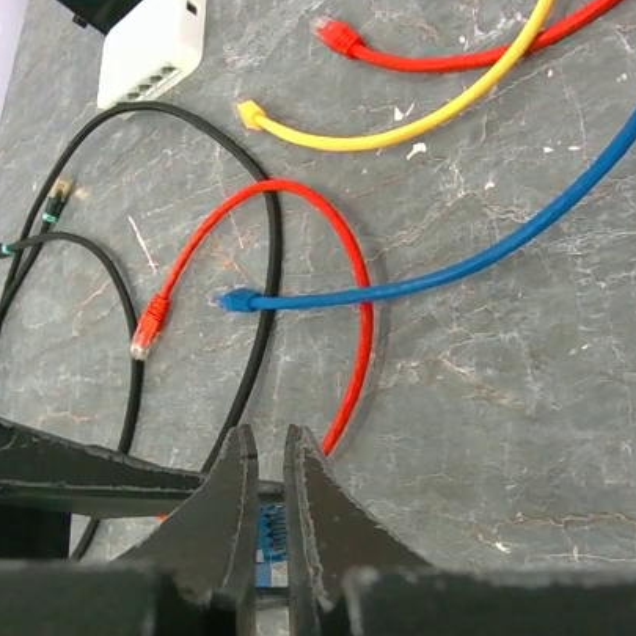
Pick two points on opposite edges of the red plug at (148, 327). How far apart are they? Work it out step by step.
Actual size ≈ 4.7 cm
Opposite edges: (133, 358), (166, 294)
Apparent size = sqrt((166 - 133)^2 + (358 - 294)^2) = 72 px
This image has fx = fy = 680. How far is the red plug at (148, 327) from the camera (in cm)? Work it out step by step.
Distance from the camera = focal length * actual size / apparent size = 680 * 4.7 / 72 = 44.4 cm
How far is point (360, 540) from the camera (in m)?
0.085
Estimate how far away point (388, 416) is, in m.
0.297
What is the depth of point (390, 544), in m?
0.083
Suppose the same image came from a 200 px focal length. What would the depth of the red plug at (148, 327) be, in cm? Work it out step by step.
Distance from the camera = focal length * actual size / apparent size = 200 * 4.7 / 72 = 13.1 cm
